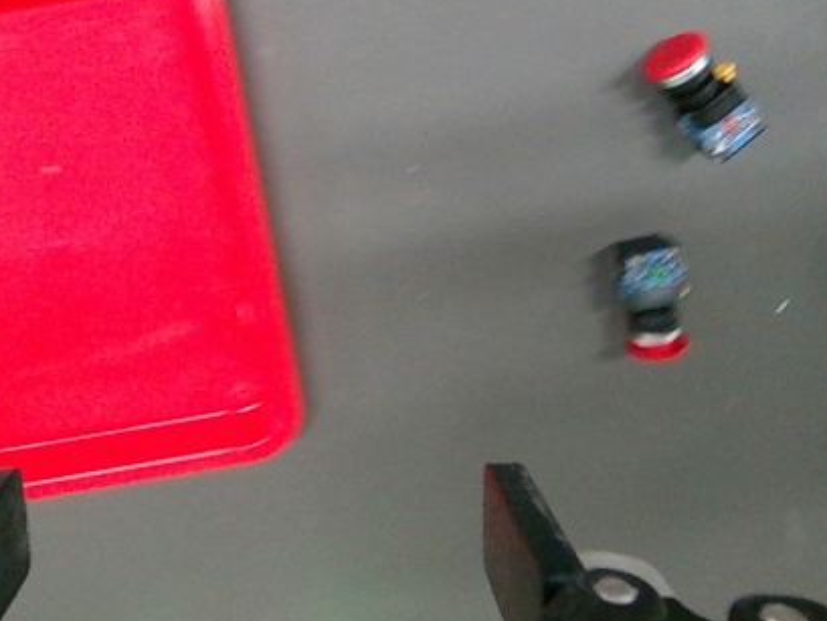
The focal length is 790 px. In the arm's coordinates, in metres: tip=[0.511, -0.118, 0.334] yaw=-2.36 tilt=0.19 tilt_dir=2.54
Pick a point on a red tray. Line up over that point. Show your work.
Red tray: at (11, 146)
Where the gripper would land: (270, 174)
Gap right in the image ≈ -0.156 m
Gap up in the image ≈ 0.022 m
Image right, in the arm's axes = (cos(yaw), sin(yaw)) = (cos(-2.36), sin(-2.36)) = (-0.710, -0.704)
Image up, in the arm's axes = (-sin(yaw), cos(yaw)) = (0.704, -0.710)
Move = gap right · image right + gap up · image up = -0.156 · (-0.710, -0.704) + 0.022 · (0.704, -0.710) = (0.126, 0.094) m
New position = tip + move = (0.511, -0.118) + (0.126, 0.094) = (0.637, -0.024) m
Distance to move = √(0.126² + 0.094²) = 0.157 m
Lined up before moving (within 0.02 m)? 0.157 ≥ 0.02, so no
